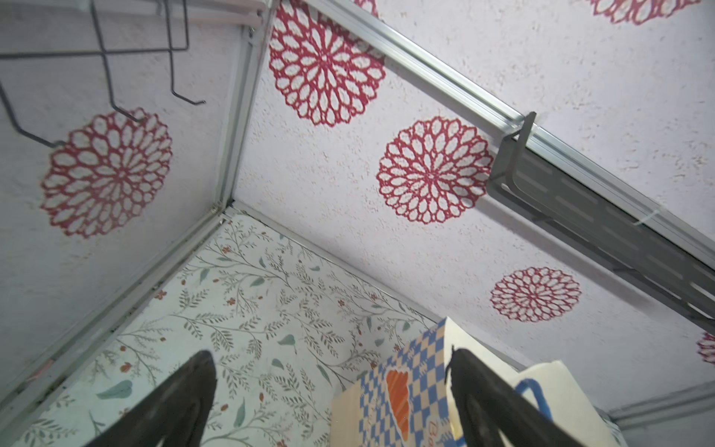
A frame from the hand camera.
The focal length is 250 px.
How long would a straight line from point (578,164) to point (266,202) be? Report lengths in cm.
58.4 cm

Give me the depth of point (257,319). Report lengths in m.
0.431 m

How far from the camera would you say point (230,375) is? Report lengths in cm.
36.2 cm

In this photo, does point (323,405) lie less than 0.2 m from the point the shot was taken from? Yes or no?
no

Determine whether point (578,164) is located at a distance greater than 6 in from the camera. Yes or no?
yes

